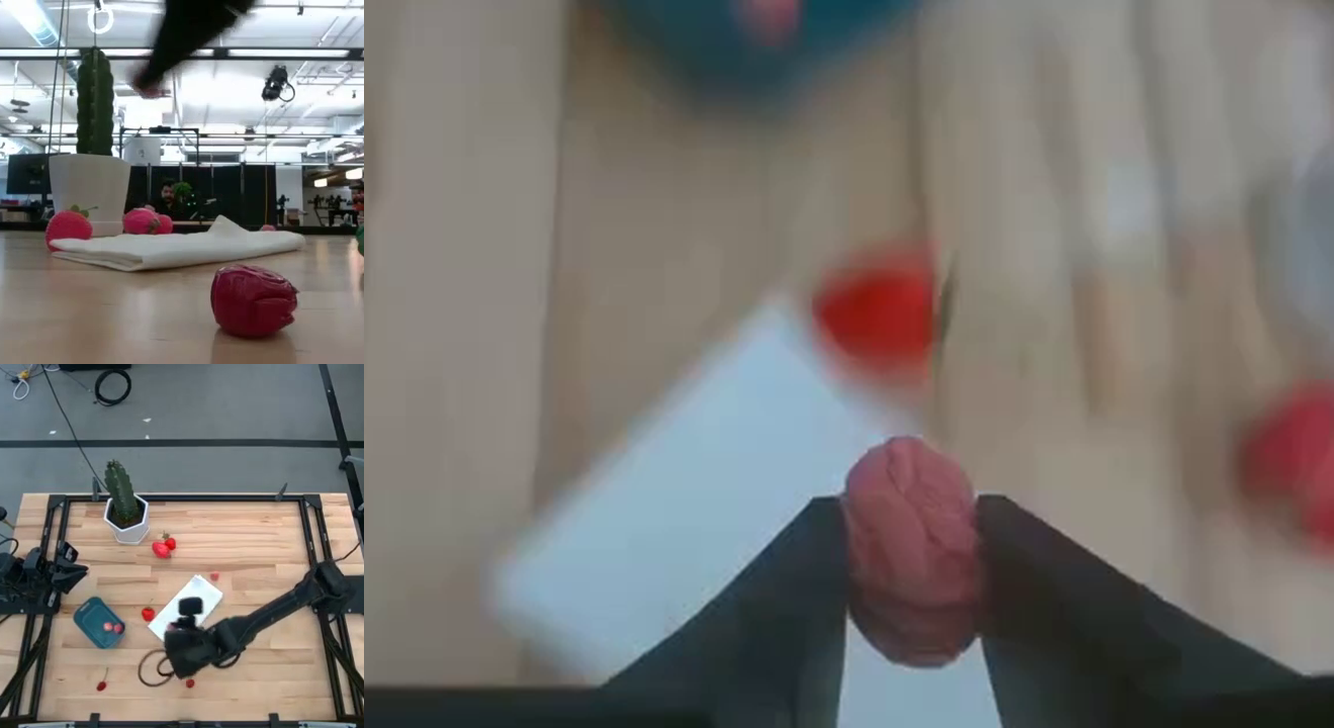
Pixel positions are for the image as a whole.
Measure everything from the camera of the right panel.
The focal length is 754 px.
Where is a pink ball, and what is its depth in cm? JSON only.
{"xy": [908, 544], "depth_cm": 9.5}
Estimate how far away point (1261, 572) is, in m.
0.334
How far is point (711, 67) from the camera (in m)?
0.228
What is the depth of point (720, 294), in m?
0.246
